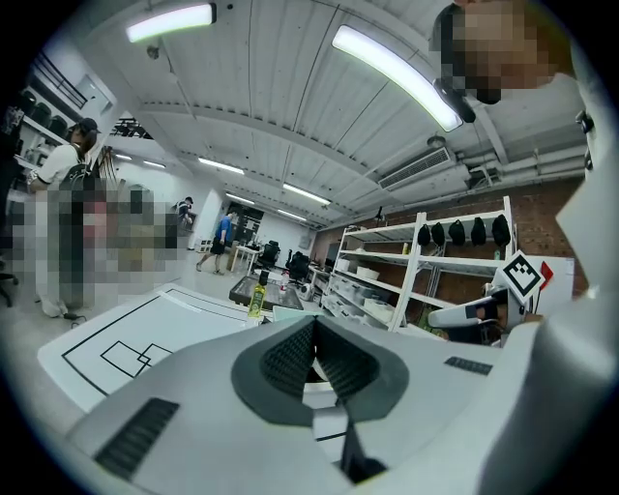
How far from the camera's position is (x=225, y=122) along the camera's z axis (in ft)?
5.651

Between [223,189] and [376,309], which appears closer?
[376,309]

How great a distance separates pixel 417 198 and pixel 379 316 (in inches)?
81.89

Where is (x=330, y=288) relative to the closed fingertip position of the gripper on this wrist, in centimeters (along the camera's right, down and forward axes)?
(40.6, 87.5, 304.0)

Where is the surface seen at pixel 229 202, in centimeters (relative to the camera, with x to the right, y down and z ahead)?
(-303.9, -164.8, 489.8)

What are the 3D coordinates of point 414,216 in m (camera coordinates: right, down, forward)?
(1.909, -0.572, 2.362)

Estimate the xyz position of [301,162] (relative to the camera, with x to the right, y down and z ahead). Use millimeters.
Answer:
(-218, -1778, 2839)

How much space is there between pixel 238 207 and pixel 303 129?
3.740 meters

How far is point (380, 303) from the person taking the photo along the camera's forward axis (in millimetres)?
2068

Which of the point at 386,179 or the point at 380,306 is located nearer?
the point at 380,306

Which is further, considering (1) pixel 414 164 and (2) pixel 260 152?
(2) pixel 260 152

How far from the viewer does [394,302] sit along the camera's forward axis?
2.281m

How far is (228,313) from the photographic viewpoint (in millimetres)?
512

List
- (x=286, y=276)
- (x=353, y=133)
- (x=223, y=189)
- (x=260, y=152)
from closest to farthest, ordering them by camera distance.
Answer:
(x=286, y=276)
(x=353, y=133)
(x=260, y=152)
(x=223, y=189)

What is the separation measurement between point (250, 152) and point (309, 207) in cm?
269.4

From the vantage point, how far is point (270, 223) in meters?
4.983

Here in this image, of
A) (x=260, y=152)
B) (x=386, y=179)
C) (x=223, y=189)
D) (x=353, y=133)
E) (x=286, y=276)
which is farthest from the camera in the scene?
(x=223, y=189)

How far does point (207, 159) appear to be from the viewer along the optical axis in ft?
8.891

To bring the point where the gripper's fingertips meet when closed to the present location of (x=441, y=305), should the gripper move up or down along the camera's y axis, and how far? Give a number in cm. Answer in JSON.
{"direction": "down", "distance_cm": 48.8}

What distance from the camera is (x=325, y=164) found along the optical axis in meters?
2.693

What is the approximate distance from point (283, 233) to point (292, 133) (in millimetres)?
3453

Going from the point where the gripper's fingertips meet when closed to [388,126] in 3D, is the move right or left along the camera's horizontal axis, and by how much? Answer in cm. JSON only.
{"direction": "right", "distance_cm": 97.7}

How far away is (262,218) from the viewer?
16.188 feet

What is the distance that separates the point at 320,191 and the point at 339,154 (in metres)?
1.736

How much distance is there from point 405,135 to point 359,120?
0.652m

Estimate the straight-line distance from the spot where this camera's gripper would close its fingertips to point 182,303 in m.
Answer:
0.608

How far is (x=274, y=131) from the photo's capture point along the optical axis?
1.908 meters
